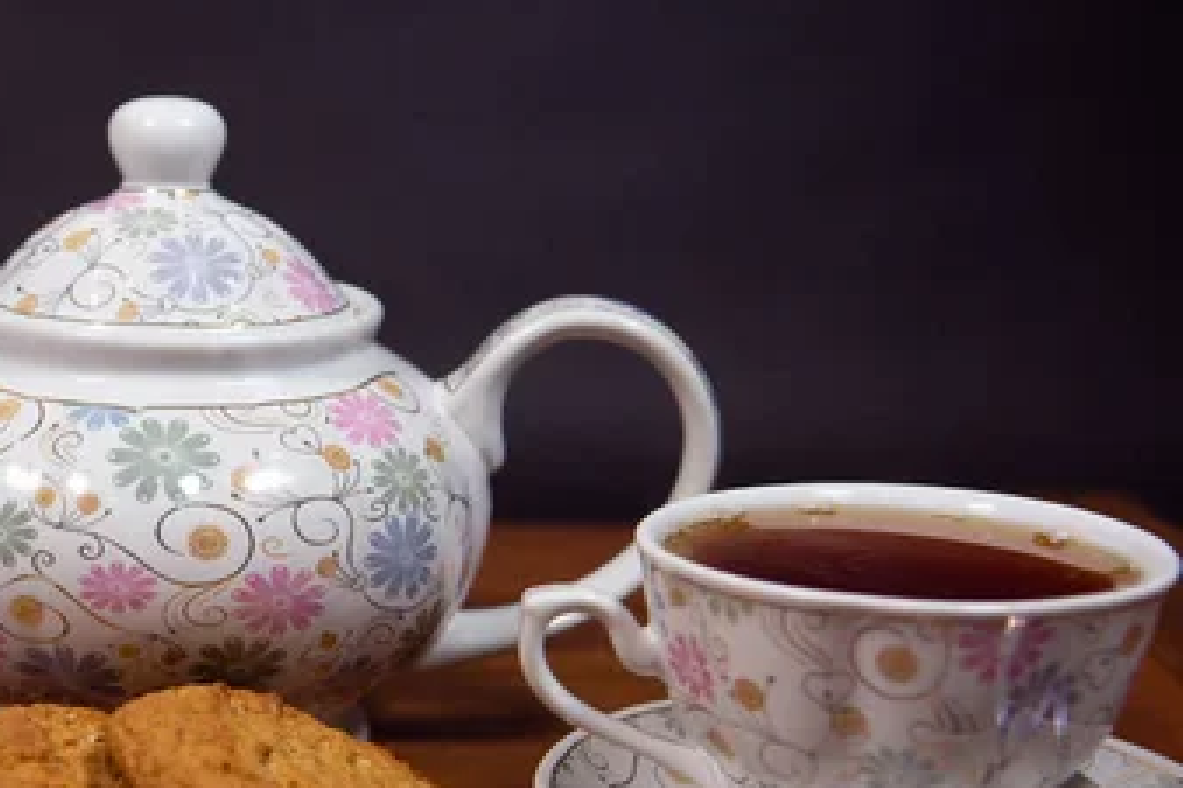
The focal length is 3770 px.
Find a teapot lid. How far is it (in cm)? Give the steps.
Location: (166, 243)
Endpoints: (29, 239), (320, 264)
Span in pixels = sqrt((320 - 29)^2 + (264 - 239)^2) = 292 px
True span: about 6.0 cm
Distance from the camera = focal length * true span / span in pixels = 3770 * 6.0 / 292 = 77.5 cm
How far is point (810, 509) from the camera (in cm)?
73.6
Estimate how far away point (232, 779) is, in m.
0.677
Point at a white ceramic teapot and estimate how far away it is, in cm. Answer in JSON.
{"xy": [141, 457], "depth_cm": 74.9}
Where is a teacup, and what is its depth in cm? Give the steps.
Location: (876, 674)
Endpoints: (526, 674), (1135, 667)
Span in pixels = sqrt((1135 - 526)^2 + (674 - 667)^2) = 609 px
True span: about 11.0 cm
Distance from the camera = focal length * true span / span in pixels = 3770 * 11.0 / 609 = 68.1 cm
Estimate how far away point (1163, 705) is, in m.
0.840
